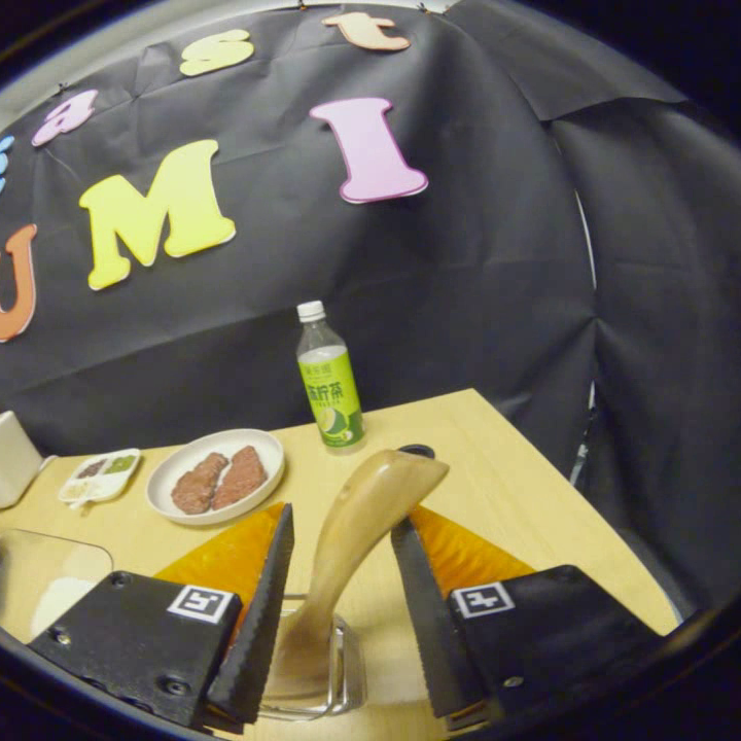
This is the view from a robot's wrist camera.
Operator: Estimate the green-labelled bottle's real width, not how big it looks in the image. Report lengths in centimetres. Round it. Just the number.
Robot: 6
Operator: Camera-wise, the green-labelled bottle or the wooden spoon, which is closer?
Robot: wooden spoon
